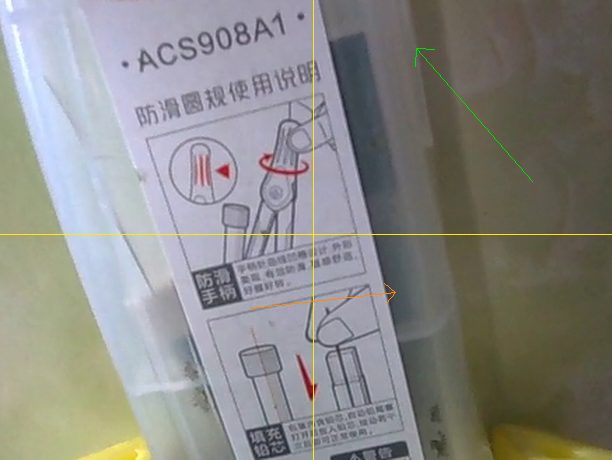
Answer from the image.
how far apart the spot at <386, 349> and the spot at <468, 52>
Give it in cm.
4.2cm
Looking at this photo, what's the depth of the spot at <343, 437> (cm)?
6.9cm
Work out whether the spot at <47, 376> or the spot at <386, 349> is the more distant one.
the spot at <47, 376>
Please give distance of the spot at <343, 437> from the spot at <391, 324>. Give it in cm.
1.7cm
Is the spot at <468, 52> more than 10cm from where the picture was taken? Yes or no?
no
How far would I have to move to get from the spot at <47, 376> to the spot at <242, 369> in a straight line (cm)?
4.3cm
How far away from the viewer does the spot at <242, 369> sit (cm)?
6.7cm
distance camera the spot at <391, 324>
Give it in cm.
6.6cm
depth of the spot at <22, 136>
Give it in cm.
8.0cm
